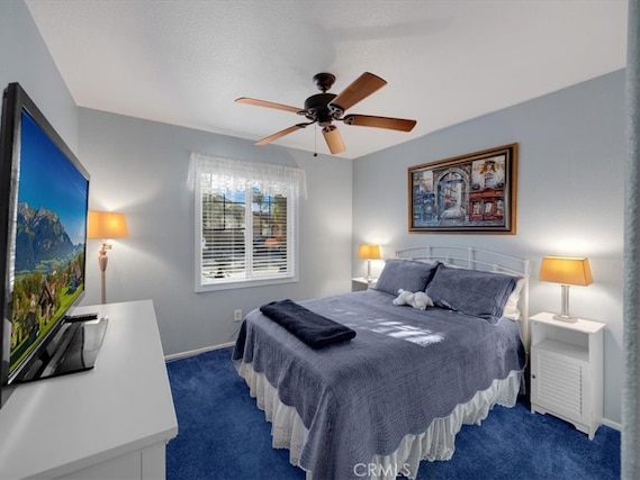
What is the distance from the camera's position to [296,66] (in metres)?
2.05

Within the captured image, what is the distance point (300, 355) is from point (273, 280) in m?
2.08

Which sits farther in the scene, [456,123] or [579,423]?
[456,123]

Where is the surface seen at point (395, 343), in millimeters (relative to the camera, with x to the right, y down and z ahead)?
(459, 637, 1844)

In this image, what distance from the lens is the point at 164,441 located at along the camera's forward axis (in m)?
0.71

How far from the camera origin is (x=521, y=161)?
272 centimetres

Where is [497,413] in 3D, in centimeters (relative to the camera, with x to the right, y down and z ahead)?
(134, 131, 231)

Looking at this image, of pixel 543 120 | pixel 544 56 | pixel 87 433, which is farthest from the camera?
pixel 543 120

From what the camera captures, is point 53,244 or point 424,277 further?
point 424,277

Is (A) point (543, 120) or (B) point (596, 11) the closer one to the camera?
(B) point (596, 11)

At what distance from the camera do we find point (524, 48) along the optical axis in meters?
1.94

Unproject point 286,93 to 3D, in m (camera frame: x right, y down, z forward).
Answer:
(-0.28, -1.20, 2.41)

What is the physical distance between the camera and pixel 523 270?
2708mm

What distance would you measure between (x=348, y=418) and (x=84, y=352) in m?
1.16

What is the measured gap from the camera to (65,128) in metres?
2.18

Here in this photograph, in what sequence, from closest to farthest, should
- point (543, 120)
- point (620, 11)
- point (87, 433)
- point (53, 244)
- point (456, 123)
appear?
point (87, 433) → point (53, 244) → point (620, 11) → point (543, 120) → point (456, 123)

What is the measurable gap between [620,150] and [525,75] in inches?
32.9

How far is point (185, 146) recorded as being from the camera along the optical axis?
3124 mm

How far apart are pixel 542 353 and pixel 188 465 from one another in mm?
2560

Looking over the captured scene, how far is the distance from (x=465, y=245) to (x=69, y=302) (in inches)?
128

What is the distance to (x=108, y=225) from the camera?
2.48m

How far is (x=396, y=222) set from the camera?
3.88 meters

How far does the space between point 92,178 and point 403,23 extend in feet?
9.30
